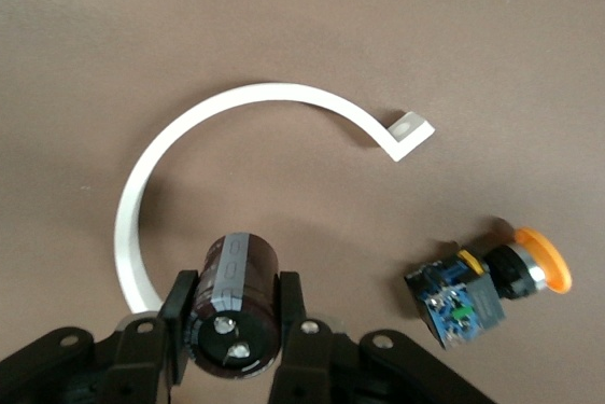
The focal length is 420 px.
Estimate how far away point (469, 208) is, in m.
0.241
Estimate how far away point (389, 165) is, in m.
0.231
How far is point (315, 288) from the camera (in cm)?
23.9
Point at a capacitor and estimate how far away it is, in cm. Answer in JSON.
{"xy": [233, 325], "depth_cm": 12.0}
